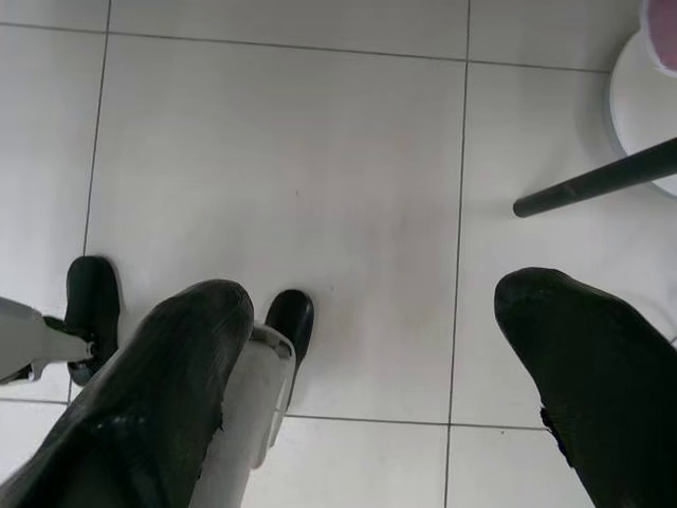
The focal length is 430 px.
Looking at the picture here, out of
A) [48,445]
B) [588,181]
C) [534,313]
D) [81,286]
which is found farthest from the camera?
[81,286]

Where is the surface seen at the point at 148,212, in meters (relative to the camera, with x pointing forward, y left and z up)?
(0.623, 0.273, 0.054)

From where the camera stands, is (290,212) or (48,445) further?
(290,212)

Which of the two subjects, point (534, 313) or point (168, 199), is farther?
point (168, 199)

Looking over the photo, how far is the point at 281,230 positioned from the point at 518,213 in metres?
0.35

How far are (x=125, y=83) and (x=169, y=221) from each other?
0.22 m

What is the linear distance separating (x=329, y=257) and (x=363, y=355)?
149 mm

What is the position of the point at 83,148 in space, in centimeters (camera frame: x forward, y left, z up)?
(62.7, 37.1, 14.8)

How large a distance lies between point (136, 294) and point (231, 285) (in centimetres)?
58.6

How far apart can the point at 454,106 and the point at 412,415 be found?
1.509 ft

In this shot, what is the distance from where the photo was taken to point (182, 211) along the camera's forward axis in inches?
24.55

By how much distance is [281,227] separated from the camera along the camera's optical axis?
622 millimetres

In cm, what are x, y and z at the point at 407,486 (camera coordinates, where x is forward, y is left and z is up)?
(61.0, -10.5, -34.2)

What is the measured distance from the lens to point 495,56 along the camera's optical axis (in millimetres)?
646

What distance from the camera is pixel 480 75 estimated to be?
0.64 metres

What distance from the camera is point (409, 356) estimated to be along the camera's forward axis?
61.8 cm

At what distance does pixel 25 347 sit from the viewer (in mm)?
429

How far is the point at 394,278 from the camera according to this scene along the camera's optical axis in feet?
2.03

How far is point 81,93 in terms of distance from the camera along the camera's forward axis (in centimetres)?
63.1

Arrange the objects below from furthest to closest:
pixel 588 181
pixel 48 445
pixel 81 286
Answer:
pixel 81 286
pixel 588 181
pixel 48 445

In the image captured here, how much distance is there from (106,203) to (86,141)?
0.10 metres

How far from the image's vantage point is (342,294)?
618 millimetres

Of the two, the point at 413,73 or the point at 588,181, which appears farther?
the point at 413,73
